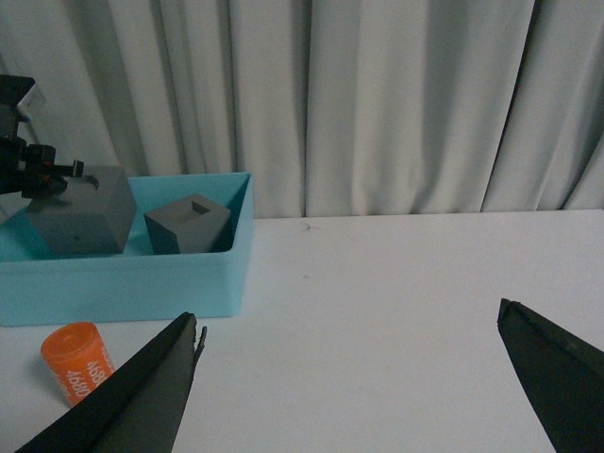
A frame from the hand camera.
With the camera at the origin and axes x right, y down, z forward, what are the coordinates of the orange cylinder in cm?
[-20.0, 10.7, 32.6]

